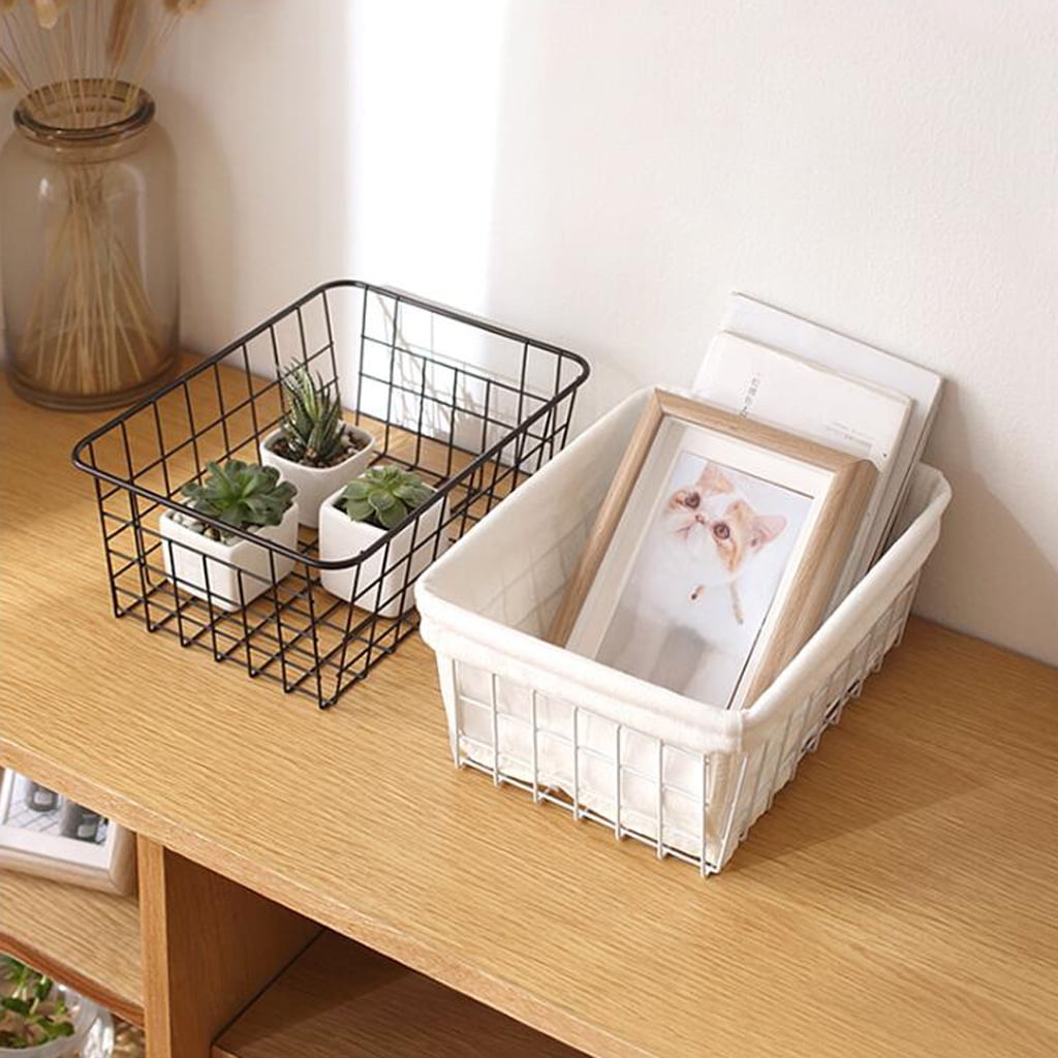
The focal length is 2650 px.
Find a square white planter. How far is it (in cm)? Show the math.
Location: (225, 561)
Endpoints: (165, 563), (293, 560)
Apparent size = √((293 - 165)² + (563 - 560)²) = 128 px
Physical size ≈ 7.8 cm
Depth = focal length · physical size / apparent size = 2650 · 7.8 / 128 = 161.5 cm
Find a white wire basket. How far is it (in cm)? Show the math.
Location: (619, 712)
Endpoints: (425, 635), (856, 695)
Apparent size = √((856 - 425)² + (695 - 635)²) = 435 px
Physical size ≈ 24.4 cm
Depth = focal length · physical size / apparent size = 2650 · 24.4 / 435 = 148.6 cm
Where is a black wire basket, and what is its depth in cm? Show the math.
Location: (411, 421)
Endpoints: (116, 607), (547, 344)
Apparent size = √((547 - 116)² + (607 - 344)²) = 505 px
Physical size ≈ 33.3 cm
Depth = focal length · physical size / apparent size = 2650 · 33.3 / 505 = 174.7 cm
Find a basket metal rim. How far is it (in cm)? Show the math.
Location: (273, 321)
Endpoints: (79, 470), (586, 364)
Apparent size = √((586 - 79)² + (470 - 364)²) = 518 px
Physical size ≈ 31.9 cm
Depth = focal length · physical size / apparent size = 2650 · 31.9 / 518 = 163.2 cm
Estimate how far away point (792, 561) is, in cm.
155.0
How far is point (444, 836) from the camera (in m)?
1.490
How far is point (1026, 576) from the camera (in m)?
1.633
